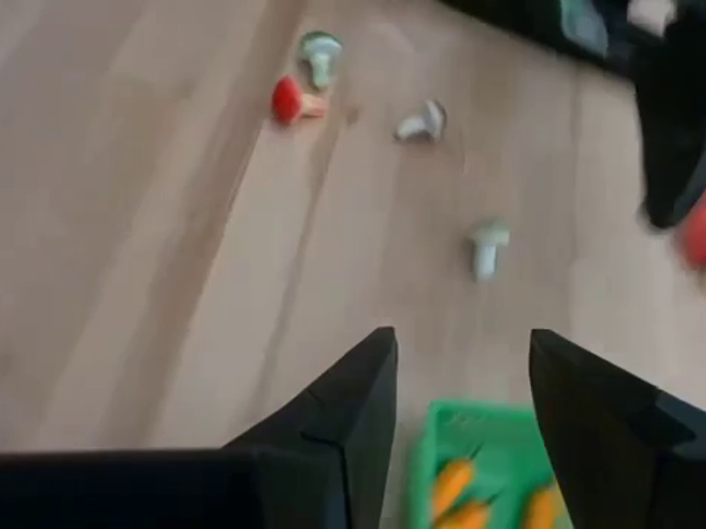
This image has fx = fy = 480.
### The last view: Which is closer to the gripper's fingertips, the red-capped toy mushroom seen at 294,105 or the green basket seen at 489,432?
The green basket.

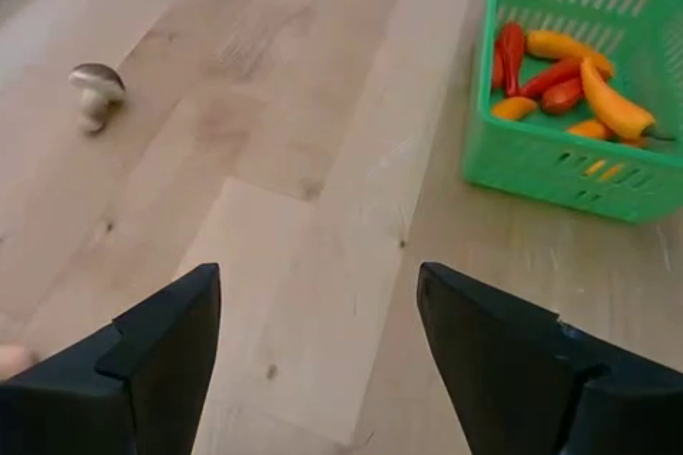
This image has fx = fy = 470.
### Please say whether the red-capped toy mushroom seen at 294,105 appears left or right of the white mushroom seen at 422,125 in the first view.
Left.

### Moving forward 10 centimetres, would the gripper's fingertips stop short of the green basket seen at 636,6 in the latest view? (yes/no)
Yes.

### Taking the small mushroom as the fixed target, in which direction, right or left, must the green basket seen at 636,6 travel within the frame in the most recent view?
Left.

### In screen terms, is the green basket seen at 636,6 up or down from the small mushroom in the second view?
Up.

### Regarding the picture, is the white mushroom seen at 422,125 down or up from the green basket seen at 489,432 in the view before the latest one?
Up.

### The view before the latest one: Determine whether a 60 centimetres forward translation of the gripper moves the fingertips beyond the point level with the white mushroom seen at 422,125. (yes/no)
Yes.

